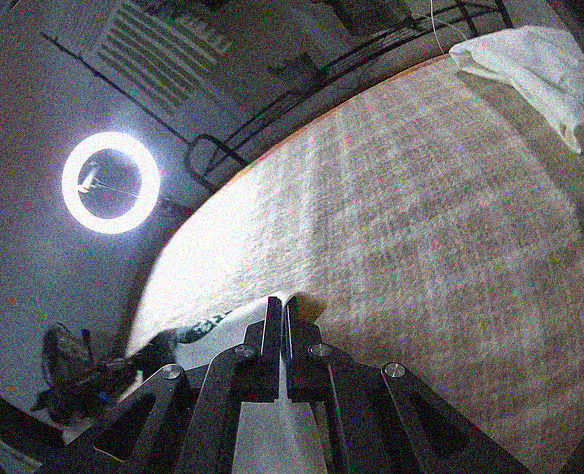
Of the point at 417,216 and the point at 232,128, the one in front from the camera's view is the point at 417,216.
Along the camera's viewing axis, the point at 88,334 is 23.7 cm out.
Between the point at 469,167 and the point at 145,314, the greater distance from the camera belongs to the point at 145,314.
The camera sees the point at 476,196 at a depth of 10.7 cm.
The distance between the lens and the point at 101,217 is 43.4 cm.
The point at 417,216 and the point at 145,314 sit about 54.7 cm from each other.
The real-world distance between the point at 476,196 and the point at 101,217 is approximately 65.5 cm.
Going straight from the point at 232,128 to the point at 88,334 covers 129.1 cm.
